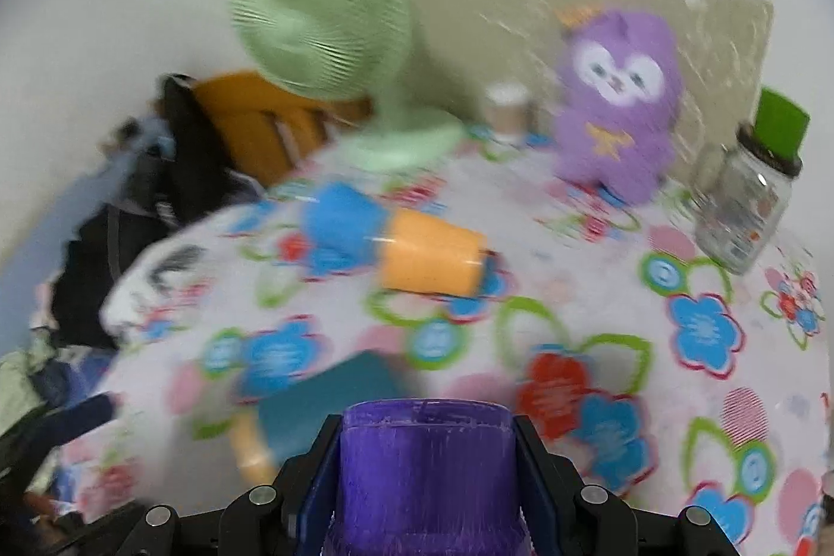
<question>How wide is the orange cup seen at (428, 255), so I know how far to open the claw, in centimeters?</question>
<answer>My estimate is 7.9 cm.</answer>
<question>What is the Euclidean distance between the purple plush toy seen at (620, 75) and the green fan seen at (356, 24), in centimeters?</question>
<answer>Estimated: 25.7 cm.</answer>
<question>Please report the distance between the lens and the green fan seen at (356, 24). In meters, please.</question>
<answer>0.246 m, roughly.</answer>
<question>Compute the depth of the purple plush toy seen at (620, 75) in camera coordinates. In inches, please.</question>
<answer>The purple plush toy seen at (620, 75) sits about 10.1 in away.</answer>
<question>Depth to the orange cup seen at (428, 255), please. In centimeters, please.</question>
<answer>Estimated at 26.2 cm.</answer>
